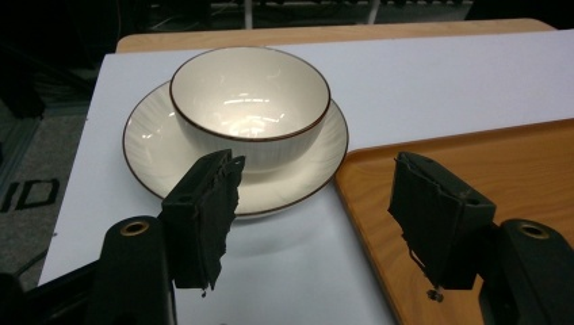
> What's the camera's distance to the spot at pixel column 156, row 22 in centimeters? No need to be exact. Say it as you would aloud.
one hundred sixty-one centimetres
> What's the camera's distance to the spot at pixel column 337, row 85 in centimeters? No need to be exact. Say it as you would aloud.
thirty-five centimetres
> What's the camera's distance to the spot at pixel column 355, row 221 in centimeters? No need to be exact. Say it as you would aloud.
twenty-two centimetres
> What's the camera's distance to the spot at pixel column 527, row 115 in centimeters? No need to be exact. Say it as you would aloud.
thirty-four centimetres
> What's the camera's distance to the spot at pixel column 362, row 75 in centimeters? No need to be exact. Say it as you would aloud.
thirty-seven centimetres
